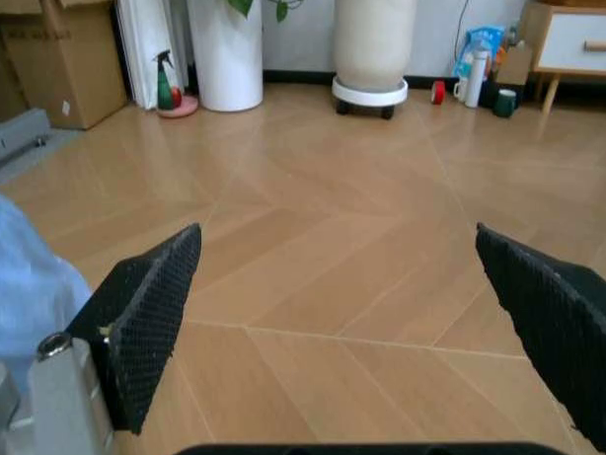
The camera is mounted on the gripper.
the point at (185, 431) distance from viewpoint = 0.55 metres.
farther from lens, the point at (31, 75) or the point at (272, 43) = The point at (272, 43).
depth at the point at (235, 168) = 1.24 metres.
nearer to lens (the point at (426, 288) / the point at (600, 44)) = The point at (426, 288).
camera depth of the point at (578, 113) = 1.72 metres.
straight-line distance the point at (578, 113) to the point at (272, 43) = 1.79 metres.
